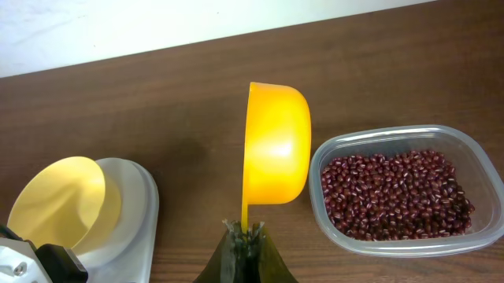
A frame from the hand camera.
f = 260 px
Query: The gripper needs to line up with the yellow scoop located at 275,145; what side-to-side move does that take? Give it in centimetres.
Result: right by 0.9 centimetres
Query: Tell me how far into the scene the yellow scoop located at 275,145 sits, measured from the camera. Give it in centimetres.
Result: ~9.3 centimetres
